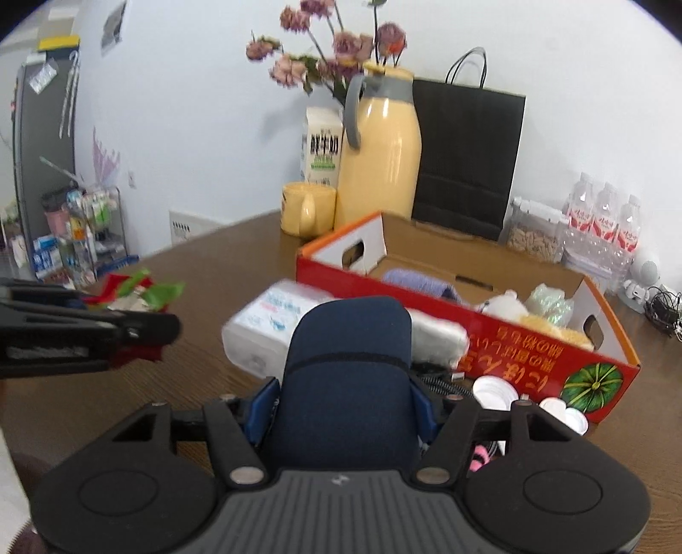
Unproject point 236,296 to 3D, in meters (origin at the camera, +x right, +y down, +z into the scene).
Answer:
(-0.118, -0.013, 0.345)

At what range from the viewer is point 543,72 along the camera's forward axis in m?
0.426

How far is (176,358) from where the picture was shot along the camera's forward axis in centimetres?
24.8

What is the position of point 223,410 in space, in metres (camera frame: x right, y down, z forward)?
(-0.034, 0.030, 0.085)

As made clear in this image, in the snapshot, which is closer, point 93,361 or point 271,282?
point 93,361

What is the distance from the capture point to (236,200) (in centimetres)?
98.4

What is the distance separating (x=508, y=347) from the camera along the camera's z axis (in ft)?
0.733

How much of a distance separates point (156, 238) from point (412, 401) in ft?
5.145

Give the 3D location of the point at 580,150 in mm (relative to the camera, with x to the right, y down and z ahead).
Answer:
(504, -333, 465)

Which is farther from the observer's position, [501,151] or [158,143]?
[158,143]

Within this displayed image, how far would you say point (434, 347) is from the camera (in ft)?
0.727

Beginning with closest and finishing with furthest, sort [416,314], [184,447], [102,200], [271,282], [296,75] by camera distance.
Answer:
[184,447]
[416,314]
[271,282]
[296,75]
[102,200]

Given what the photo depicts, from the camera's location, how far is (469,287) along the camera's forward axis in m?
0.428

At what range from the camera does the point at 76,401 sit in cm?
18.3

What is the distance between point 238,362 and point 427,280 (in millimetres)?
181

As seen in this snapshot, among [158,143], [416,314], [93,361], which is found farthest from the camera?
[158,143]

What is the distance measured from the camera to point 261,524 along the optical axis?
42mm

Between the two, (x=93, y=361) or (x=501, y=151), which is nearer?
(x=93, y=361)

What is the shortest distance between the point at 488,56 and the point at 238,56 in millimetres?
748

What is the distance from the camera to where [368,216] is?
1.353ft

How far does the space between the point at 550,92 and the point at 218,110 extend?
3.212ft

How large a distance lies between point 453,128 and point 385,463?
60.2 centimetres

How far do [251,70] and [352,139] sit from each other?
0.634 metres
